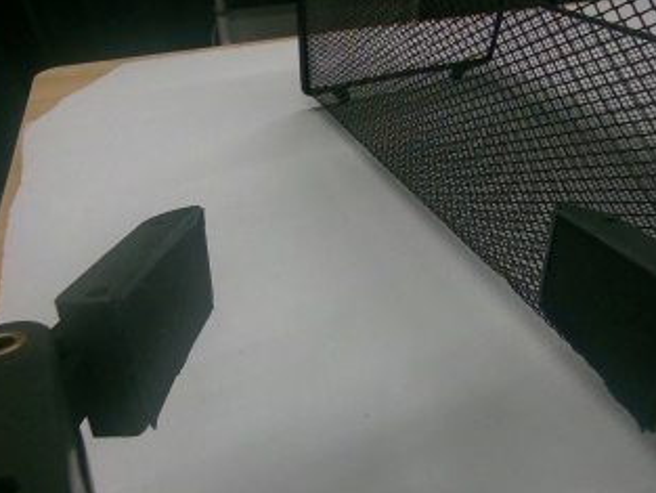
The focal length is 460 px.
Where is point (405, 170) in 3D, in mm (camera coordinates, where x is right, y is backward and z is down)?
(46, -269, -45)

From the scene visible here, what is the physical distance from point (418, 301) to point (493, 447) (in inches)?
2.62

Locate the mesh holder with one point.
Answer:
(577,131)

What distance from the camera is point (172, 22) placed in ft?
5.028

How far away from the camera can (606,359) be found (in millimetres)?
83

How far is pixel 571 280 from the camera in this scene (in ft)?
0.301

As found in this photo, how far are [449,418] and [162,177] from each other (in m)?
0.209

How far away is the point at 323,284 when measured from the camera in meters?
0.203

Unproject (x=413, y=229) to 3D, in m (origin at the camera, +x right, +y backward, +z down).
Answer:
(0.044, -0.232, -0.009)

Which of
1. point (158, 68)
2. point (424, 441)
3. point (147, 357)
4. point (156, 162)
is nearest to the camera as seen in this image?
point (147, 357)

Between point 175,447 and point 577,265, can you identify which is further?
point 175,447

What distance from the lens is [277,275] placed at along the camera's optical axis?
8.18 inches

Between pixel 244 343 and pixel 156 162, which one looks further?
pixel 156 162

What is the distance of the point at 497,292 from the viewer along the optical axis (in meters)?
0.196

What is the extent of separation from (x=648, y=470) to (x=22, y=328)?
0.560 feet

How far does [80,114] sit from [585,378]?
36.3 cm

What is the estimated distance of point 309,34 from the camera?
0.312 metres

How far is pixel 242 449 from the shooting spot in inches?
5.79
